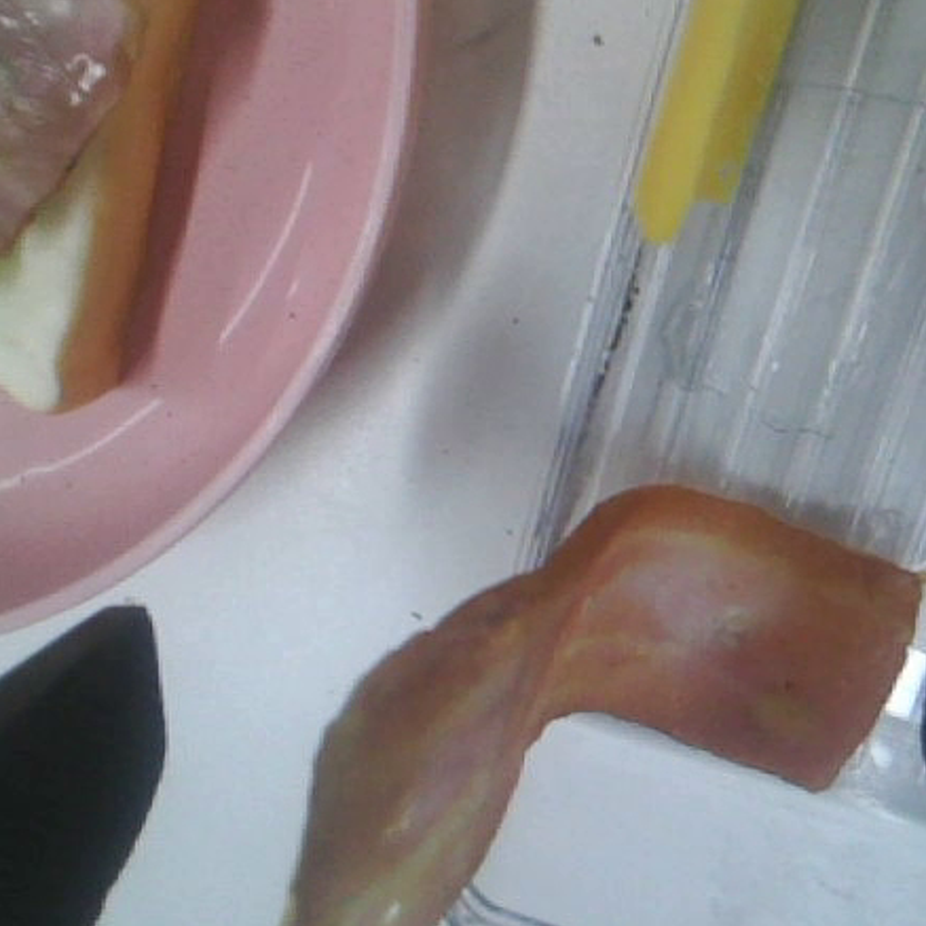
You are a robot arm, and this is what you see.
Moving straight along its axis, the tool tip reaches the level of the plate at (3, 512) after 6.5 cm.
The left-right offset of the plate with respect to the end effector is 9.0 cm left.
The sideways and vertical offset from the gripper's axis to the sandwich at (17, 102) is 7.1 cm left and 5.8 cm up.
In the gripper's frame, the white bread slice sits relative to its pointing line, up or down, at 2.5 cm up.
To bring the tool in line with the white bread slice, nudge it left.
Projected onto the approach axis, the distance from the fingertips to the sandwich at (17, 102) comes to 5.2 cm.
